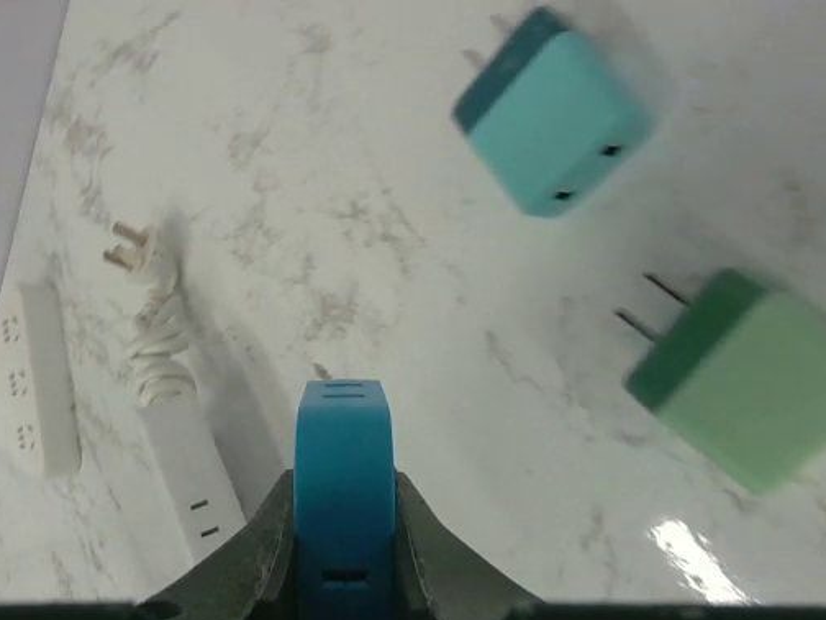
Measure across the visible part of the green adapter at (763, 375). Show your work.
Real size ≈ 4.2 cm
Opposite edges: (702, 451), (817, 311)
Size in pixels = √((817 - 702)² + (451 - 311)²) = 181 px
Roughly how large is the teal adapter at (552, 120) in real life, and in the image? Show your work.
Real size ≈ 4.8 cm
Opposite edges: (496, 54), (602, 179)
Size in pixels = √((602 - 496)² + (179 - 54)²) = 164 px
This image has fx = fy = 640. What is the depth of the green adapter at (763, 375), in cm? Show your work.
Depth = focal length · real size / size in pixels = 640 · 4.2 / 181 = 14.9 cm
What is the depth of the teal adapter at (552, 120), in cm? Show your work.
Depth = focal length · real size / size in pixels = 640 · 4.8 / 164 = 18.7 cm
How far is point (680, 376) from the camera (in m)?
0.163
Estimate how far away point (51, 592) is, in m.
0.588
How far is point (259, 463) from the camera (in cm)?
33.9
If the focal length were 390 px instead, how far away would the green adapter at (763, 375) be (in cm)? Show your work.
Depth = focal length · real size / size in pixels = 390 · 4.2 / 181 = 9.0 cm
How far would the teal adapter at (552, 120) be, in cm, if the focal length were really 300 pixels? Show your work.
Depth = focal length · real size / size in pixels = 300 · 4.8 / 164 = 8.8 cm
